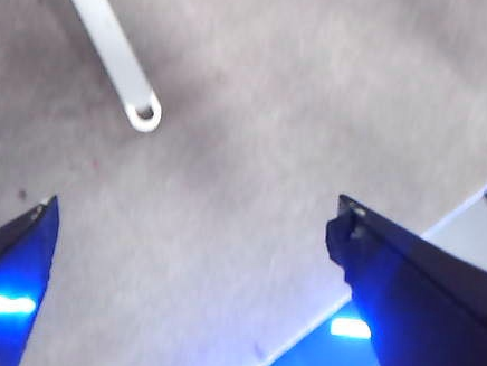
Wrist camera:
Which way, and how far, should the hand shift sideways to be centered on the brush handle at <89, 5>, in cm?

6.7 cm left, more or less.

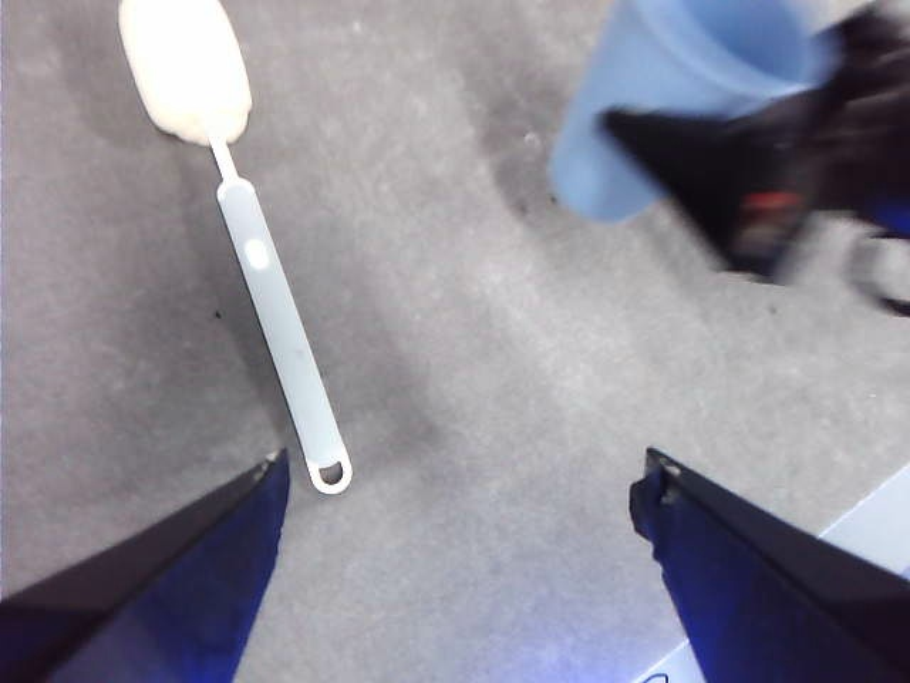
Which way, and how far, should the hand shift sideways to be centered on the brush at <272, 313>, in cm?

9.8 cm left, more or less.

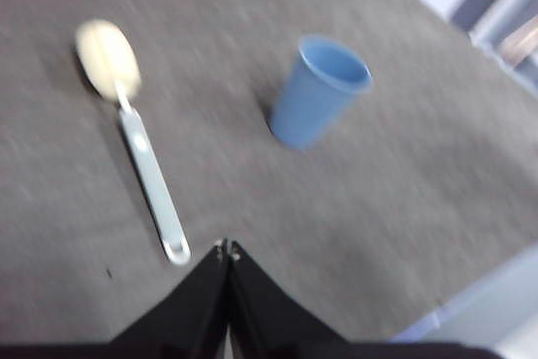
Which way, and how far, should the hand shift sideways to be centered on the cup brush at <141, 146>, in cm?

7.9 cm left, more or less.

